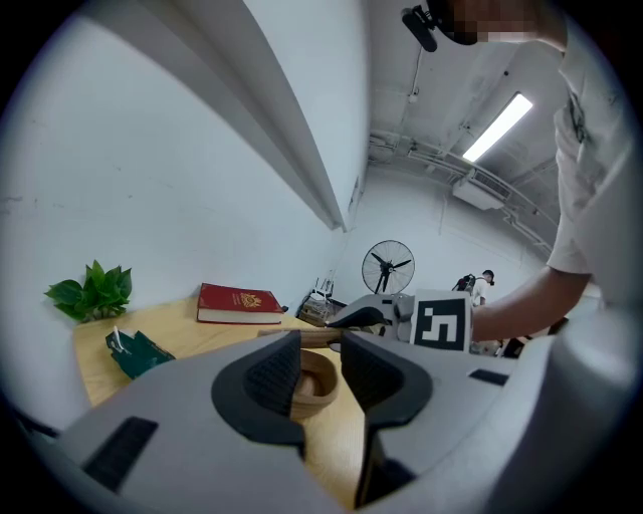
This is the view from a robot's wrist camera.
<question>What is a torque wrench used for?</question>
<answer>It is used to tighten a nut or bolt to a specific torque.</answer>
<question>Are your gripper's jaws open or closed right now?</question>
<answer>The jaws are partly open, with a gap between them.</answer>
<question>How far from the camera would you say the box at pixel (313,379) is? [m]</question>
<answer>0.30 m</answer>
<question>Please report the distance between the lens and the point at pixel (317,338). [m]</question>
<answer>0.22 m</answer>
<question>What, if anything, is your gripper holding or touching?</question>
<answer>It's not clear; a wooden-looking bowl is seen between the jaws.</answer>
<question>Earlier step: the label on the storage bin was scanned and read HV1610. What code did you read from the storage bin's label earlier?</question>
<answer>HV1610</answer>
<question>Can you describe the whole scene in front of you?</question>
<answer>I see a light wooden table against a white wall, with a red book, a green leafy plant, a dark green packet and a round wooden-looking bowl or mortar. A person in a light-coloured short-sleeved top is on the right, near a device with a black-and-white square marker. A round fan and another person are in the background, under a ceiling with a bright light and exposed pipes.</answer>
